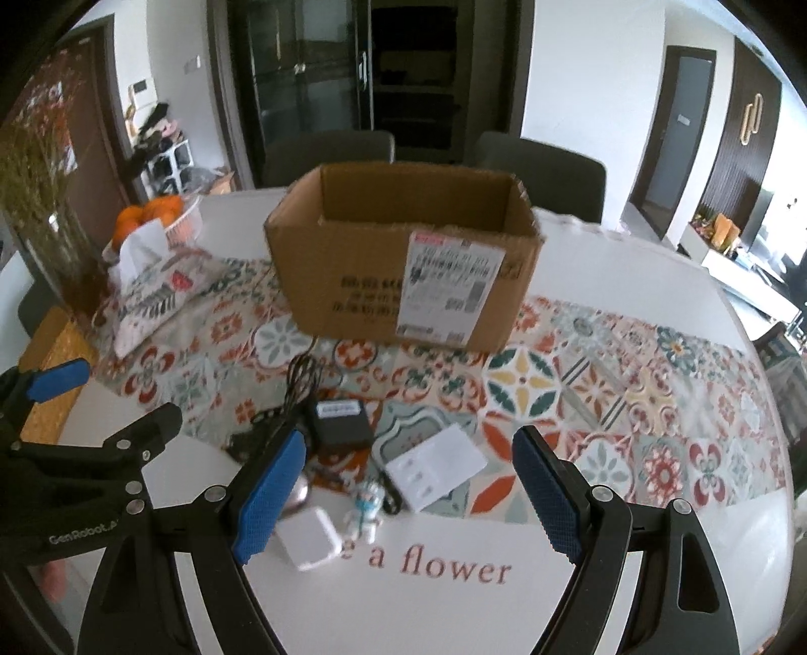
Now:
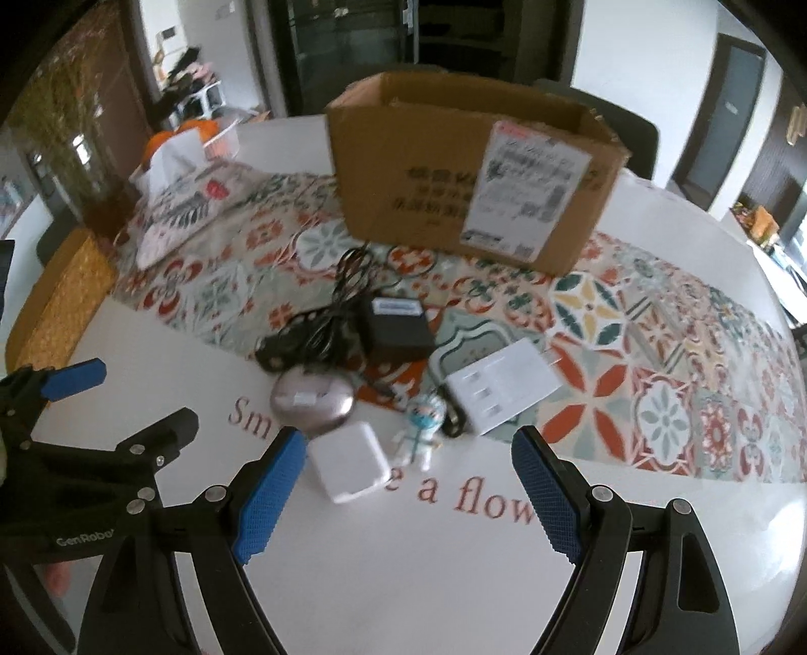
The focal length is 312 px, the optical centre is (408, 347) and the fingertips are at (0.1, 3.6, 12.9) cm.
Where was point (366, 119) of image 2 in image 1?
[298, 236]
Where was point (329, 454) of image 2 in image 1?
[292, 533]
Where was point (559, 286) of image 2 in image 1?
[493, 364]
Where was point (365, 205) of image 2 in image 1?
[308, 309]
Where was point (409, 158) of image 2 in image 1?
[340, 270]
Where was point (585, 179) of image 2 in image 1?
[502, 272]
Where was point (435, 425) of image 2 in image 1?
[375, 507]
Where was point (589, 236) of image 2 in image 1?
[518, 312]
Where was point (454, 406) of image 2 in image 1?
[390, 491]
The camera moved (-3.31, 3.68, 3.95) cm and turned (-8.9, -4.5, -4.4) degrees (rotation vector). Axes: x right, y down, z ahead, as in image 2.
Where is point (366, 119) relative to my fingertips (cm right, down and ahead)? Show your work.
Same point in image 1: (298, 236)
Lens distortion: too large to triangulate
Depth by eye ≈ 18.2 cm
Right of the camera ≈ -3.1 cm
Down from the camera ≈ -16.7 cm
Offset = (right, down, depth) - fingertips = (-3.1, -16.7, 18.2) - (0.1, 3.6, 12.9) = (-3.2, -20.3, 5.3) cm
Is that point where the fingertips would close? no
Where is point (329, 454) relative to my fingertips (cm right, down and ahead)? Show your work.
Same point in image 1: (292, 533)
Lens distortion: too large to triangulate
Depth by eye ≈ 18.1 cm
Right of the camera ≈ -4.9 cm
Down from the camera ≈ 6.7 cm
Offset = (right, down, depth) - fingertips = (-4.9, 6.7, 18.1) - (0.1, 3.6, 12.9) = (-5.0, 3.1, 5.2) cm
Is that point where the fingertips would close? no
